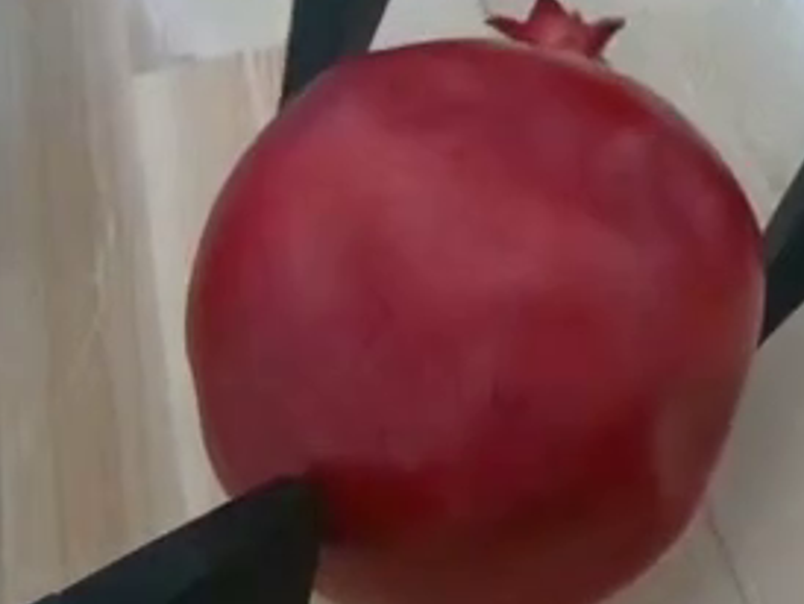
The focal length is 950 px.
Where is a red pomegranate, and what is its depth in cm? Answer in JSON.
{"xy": [476, 282], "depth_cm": 10.0}
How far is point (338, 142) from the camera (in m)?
0.106
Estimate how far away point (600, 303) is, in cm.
10.1
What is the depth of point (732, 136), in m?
0.215
